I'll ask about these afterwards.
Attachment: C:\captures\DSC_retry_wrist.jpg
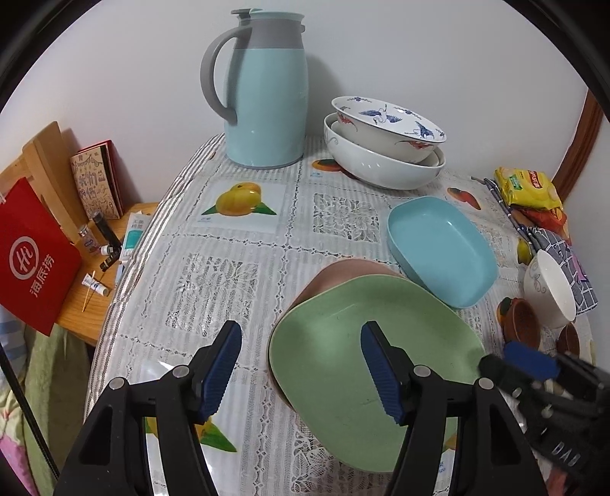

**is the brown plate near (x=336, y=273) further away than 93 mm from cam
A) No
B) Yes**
B)

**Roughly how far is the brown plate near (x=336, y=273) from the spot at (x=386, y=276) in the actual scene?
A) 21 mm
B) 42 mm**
B)

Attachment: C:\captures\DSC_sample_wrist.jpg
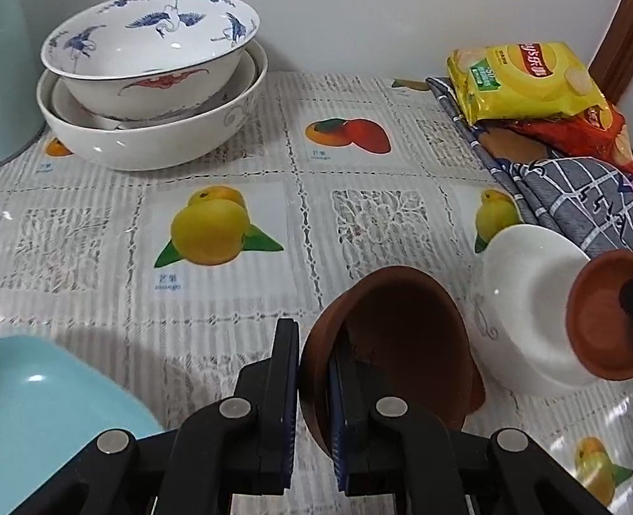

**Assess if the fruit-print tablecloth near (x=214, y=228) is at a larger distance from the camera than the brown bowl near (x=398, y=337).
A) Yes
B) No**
A)

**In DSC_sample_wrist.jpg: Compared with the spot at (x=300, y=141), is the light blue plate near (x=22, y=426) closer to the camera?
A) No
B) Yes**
B)

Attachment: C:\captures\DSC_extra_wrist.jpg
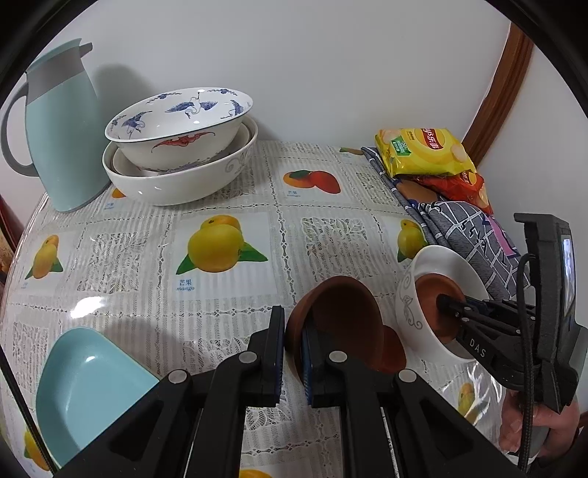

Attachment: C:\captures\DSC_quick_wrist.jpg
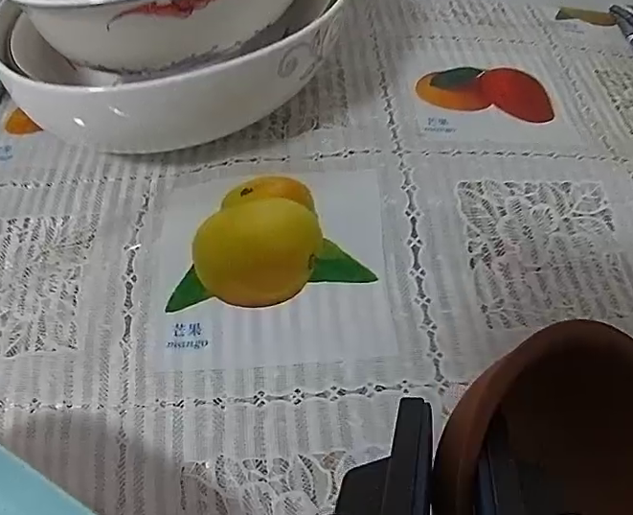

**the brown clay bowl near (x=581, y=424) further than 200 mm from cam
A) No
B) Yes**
A)

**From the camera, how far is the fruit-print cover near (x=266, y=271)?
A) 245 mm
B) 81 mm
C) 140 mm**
A)

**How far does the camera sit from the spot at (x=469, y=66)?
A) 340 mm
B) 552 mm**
A)

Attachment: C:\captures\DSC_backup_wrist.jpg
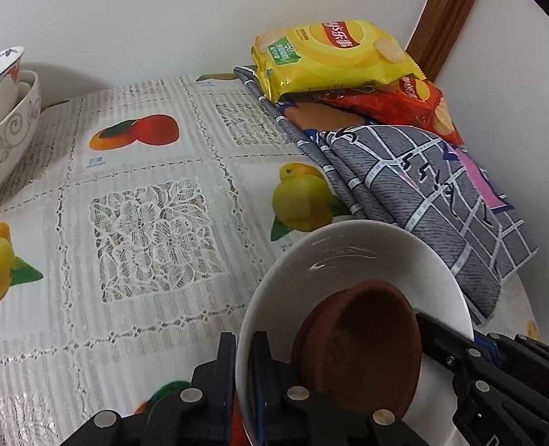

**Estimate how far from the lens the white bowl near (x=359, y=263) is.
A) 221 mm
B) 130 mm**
B)

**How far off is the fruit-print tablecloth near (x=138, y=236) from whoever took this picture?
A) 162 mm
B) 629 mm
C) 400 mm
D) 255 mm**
A)

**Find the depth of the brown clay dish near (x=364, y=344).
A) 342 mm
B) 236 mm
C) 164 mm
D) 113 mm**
D)

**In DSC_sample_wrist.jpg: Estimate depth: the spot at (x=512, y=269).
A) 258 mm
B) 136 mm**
A)

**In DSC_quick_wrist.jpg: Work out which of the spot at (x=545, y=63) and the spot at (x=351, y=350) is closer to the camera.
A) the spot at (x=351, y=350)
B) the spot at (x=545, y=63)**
A)

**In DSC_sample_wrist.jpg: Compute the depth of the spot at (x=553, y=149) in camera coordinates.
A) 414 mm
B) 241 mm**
A)

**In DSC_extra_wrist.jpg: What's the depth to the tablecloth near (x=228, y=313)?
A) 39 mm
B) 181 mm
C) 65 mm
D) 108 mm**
B)

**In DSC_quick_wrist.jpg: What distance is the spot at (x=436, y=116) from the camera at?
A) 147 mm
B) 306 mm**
B)

